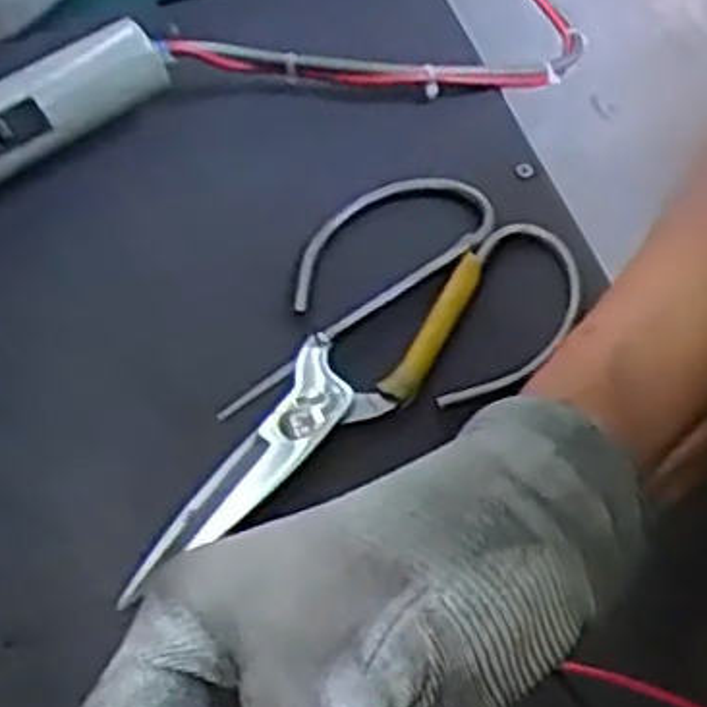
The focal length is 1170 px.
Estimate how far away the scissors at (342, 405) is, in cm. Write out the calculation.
Edges: (129, 581), (574, 324)
True size across the view ≈ 18.5 cm
Size in pixels = √((574 - 129)² + (581 - 324)²) = 514 px
Distance = focal length · true size / size in pixels = 1170 · 18.5 / 514 = 42.1 cm
